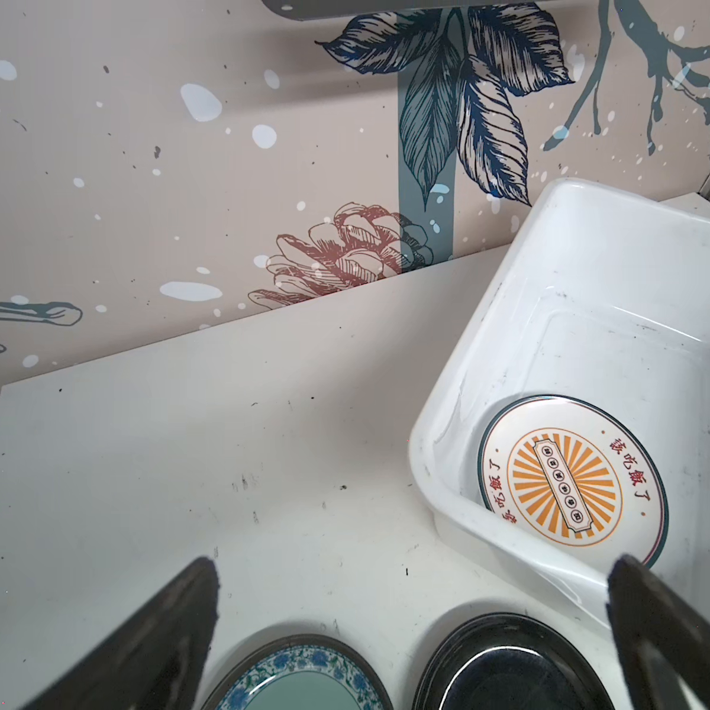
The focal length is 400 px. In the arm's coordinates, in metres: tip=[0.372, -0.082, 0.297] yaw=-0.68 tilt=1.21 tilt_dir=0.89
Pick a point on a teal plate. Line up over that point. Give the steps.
Teal plate: at (305, 671)
Going straight down, the gripper lands at: (401, 686)
Offset right in the image ≈ -0.072 m
Offset up in the image ≈ 0.008 m
Image right, in the arm's axes = (cos(yaw), sin(yaw)) = (cos(-0.68), sin(-0.68)) = (0.778, -0.629)
Image up, in the arm's axes = (-sin(yaw), cos(yaw)) = (0.629, 0.778)
Move = offset right × image right + offset up × image up = -0.072 × (0.778, -0.629) + 0.008 × (0.629, 0.778) = (-0.051, 0.052) m
Goal = tip + move = (0.372, -0.082) + (-0.051, 0.052) = (0.321, -0.030) m
Distance to move = √((-0.051)² + 0.052²) = 0.073 m
Lined up before moving (within 0.02 m)? 0.073 ≥ 0.02, so no
